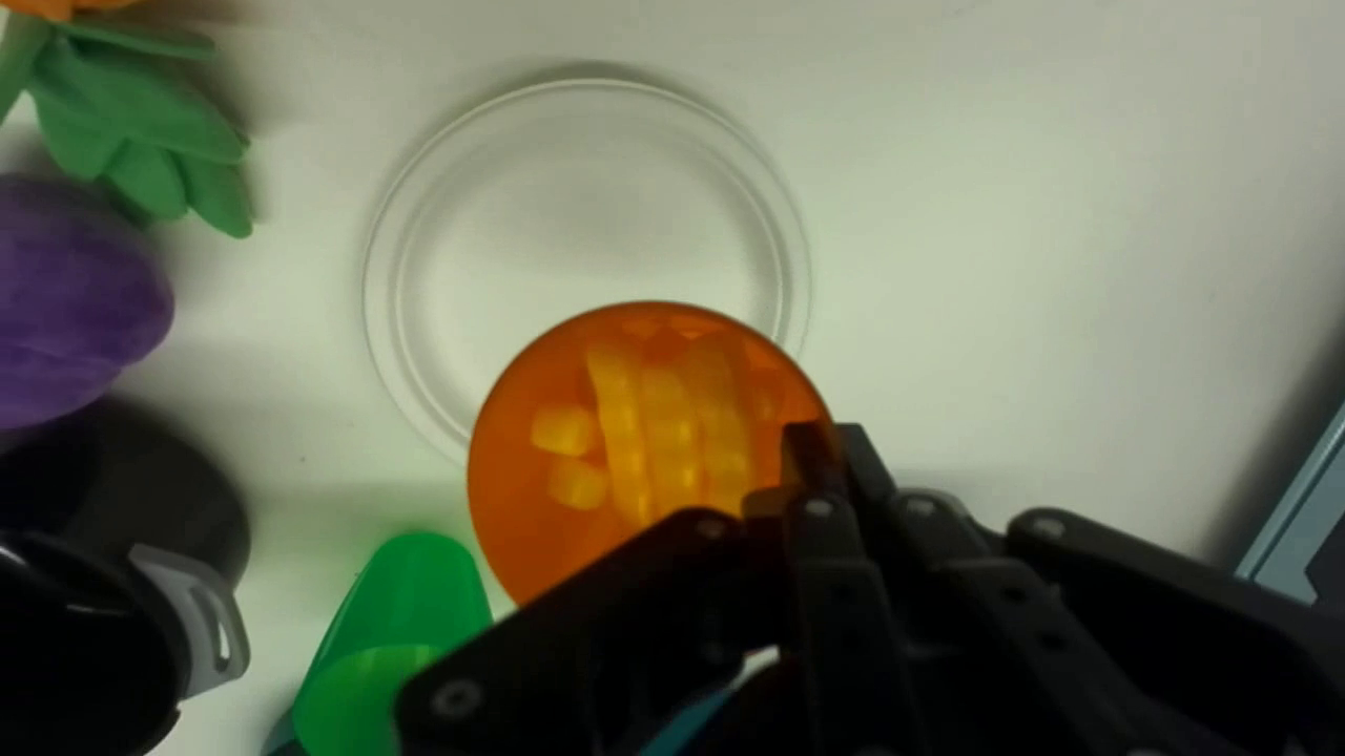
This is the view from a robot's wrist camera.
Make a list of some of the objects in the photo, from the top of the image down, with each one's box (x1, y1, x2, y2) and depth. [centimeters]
- green plush leaf: [57, 15, 216, 61]; 21.5 cm
- green plush leaf: [29, 37, 245, 164]; 22.7 cm
- clear plastic plate: [365, 79, 811, 464]; 29.5 cm
- green plush leaf: [34, 97, 124, 182]; 24.1 cm
- green plush leaf: [103, 142, 188, 220]; 24.8 cm
- green plush leaf: [178, 155, 253, 238]; 25.7 cm
- purple plush eggplant: [0, 175, 173, 429]; 23.7 cm
- yellow food piece: [585, 343, 639, 405]; 17.4 cm
- yellow food piece: [640, 368, 698, 456]; 17.3 cm
- yellow food piece: [598, 398, 641, 443]; 17.4 cm
- black pot: [0, 401, 250, 756]; 25.3 cm
- yellow food piece: [531, 405, 598, 457]; 17.6 cm
- yellow food piece: [607, 445, 656, 527]; 17.6 cm
- yellow food piece: [650, 449, 703, 517]; 17.4 cm
- yellow food piece: [547, 457, 608, 510]; 17.8 cm
- green plastic cup: [293, 532, 492, 756]; 31.3 cm

